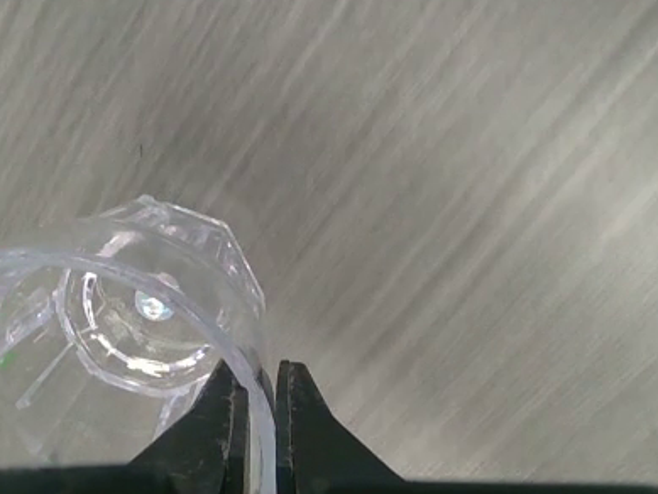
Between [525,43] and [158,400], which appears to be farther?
[525,43]

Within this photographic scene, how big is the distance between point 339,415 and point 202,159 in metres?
0.110

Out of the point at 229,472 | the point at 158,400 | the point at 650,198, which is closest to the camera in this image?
the point at 229,472

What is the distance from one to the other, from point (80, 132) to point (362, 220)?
4.52 inches

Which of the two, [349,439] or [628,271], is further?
[628,271]

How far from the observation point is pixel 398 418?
9.74 inches

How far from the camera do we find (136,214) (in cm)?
25.2

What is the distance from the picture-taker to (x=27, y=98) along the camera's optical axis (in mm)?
256

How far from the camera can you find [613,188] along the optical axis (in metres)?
0.224

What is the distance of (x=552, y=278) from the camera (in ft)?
0.759

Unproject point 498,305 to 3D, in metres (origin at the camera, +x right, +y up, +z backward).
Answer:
(0.059, -0.021, -0.236)

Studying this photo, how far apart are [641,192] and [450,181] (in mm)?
61

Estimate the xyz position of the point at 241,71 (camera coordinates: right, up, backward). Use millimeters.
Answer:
(-32, 62, -240)

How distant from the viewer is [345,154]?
23.8 cm

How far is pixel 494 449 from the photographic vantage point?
242mm

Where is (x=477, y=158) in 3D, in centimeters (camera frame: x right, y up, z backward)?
(5.0, 3.0, -23.0)

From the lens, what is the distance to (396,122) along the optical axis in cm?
23.4

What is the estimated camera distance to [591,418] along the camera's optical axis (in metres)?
0.235

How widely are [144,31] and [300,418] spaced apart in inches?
7.39

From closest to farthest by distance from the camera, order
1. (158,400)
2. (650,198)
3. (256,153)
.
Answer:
(158,400)
(650,198)
(256,153)

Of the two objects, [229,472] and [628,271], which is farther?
[628,271]

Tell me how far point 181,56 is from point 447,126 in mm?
98

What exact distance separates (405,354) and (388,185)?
6.2cm
